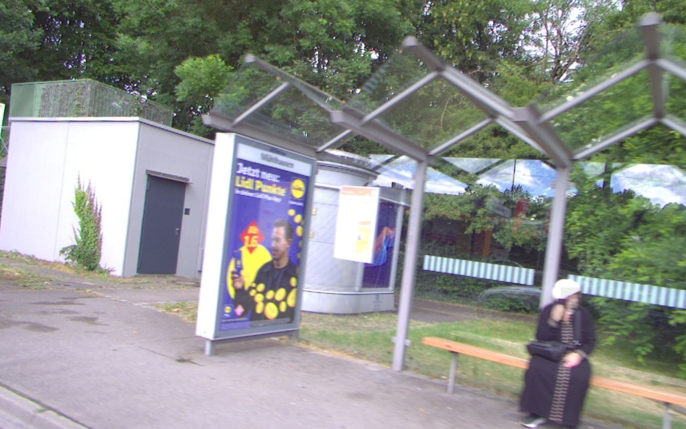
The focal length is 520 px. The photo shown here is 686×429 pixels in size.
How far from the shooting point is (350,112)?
4296 mm

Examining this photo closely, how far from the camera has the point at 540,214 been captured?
1260cm

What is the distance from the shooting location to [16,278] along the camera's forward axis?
31.7ft

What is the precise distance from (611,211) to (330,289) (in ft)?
18.2

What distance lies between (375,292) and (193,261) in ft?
17.7

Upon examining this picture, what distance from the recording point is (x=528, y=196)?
12.7 metres

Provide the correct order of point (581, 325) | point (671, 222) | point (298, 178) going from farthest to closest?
point (671, 222), point (298, 178), point (581, 325)

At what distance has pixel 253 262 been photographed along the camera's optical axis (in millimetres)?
5626

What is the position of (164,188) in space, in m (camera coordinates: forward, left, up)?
(12.56, 4.14, 0.55)

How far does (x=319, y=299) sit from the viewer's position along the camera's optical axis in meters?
9.25

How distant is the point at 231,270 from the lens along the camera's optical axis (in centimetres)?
538

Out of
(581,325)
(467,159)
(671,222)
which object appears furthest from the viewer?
(467,159)

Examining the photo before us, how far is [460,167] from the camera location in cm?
1382

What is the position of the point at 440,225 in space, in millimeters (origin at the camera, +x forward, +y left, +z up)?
(14676, -2800, -302)

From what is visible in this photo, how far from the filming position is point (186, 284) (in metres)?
11.7

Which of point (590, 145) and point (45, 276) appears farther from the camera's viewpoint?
point (45, 276)

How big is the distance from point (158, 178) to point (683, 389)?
11027 millimetres

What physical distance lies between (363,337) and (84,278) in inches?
274

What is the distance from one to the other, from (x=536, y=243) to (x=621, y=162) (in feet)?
11.0

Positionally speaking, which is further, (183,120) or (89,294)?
(183,120)

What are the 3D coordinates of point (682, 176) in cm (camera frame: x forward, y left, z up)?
(769, -529, 58)

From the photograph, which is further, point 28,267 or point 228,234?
point 28,267

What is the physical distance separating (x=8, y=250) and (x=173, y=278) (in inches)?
198
